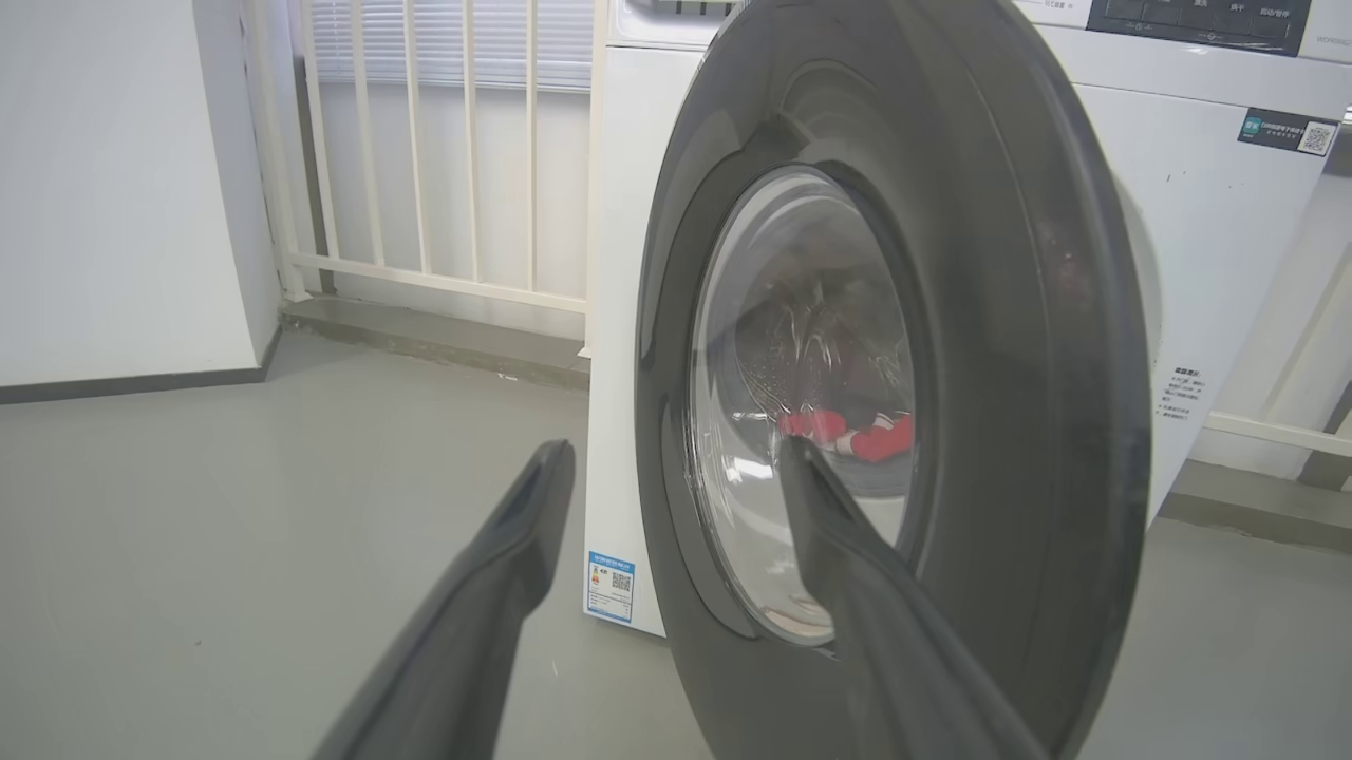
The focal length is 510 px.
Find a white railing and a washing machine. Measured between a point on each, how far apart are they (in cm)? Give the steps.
White railing: pixel (532, 297), depth ≈ 167.6 cm
Washing machine: pixel (951, 198), depth ≈ 14.2 cm
Gap across the image ≈ 62.4 cm
Depth gap = 167.6 - 14.2 = 153.4 cm
Distance = sqrt(gap across the image^2 + depth gap^2) = sqrt(62.4^2 + 153.4^2) = 165.6 cm
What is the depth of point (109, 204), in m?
1.158
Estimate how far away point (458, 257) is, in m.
1.710
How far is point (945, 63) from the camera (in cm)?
13.8
